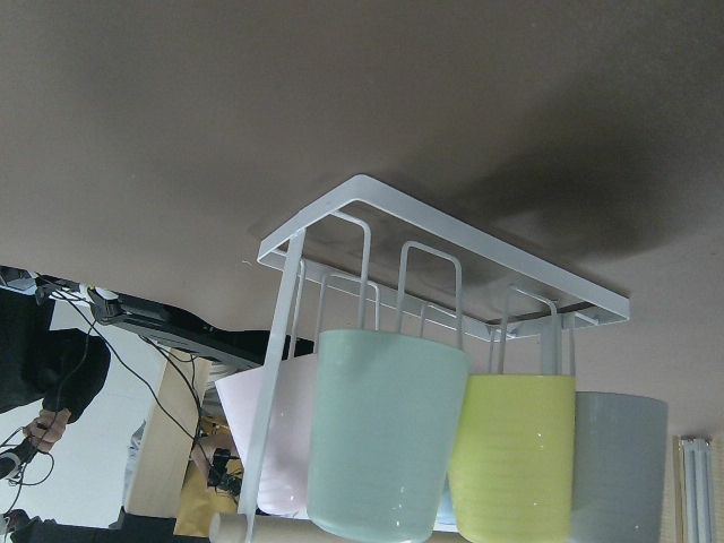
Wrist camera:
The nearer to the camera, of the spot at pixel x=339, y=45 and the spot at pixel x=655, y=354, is the spot at pixel x=339, y=45.
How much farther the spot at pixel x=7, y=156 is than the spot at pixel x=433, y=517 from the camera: 73mm.
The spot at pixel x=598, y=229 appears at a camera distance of 277mm.
